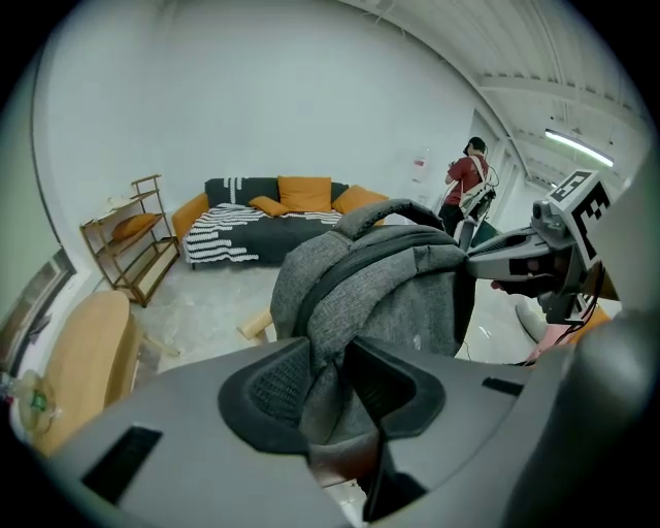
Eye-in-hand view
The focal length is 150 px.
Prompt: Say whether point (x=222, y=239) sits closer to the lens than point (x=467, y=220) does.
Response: Yes

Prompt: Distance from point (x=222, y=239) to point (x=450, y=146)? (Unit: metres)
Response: 3.82 m

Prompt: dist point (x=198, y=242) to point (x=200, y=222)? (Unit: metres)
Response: 0.26 m

